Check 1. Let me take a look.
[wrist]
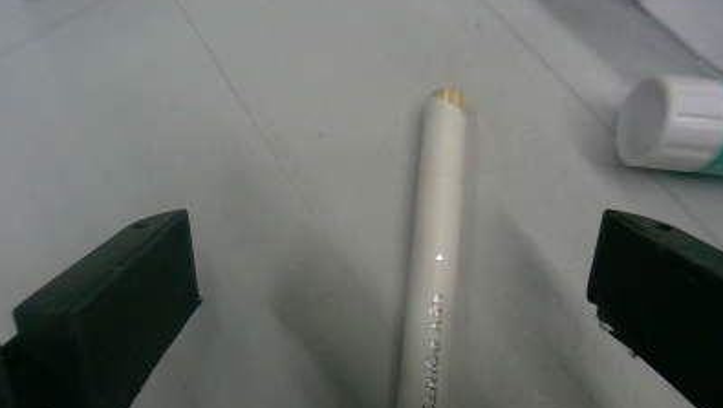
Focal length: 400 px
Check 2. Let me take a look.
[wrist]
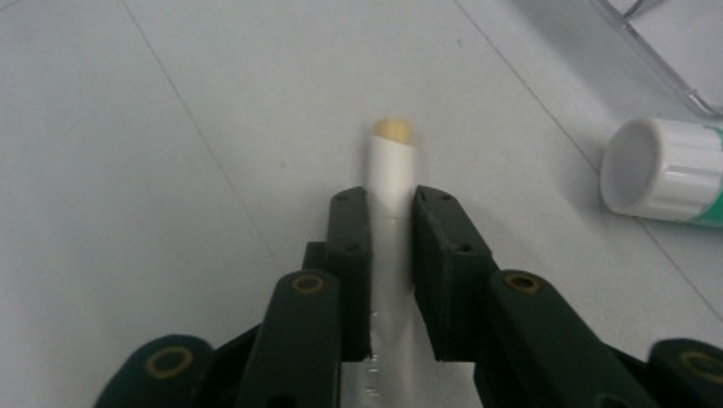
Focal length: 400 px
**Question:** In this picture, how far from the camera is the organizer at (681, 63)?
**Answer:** 4.9 inches

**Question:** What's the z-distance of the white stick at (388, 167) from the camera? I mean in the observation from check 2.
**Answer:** 3.8 inches

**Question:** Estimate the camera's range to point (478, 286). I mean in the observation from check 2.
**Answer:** 2.9 inches

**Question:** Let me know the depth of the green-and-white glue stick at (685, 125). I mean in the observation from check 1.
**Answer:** 3.9 inches

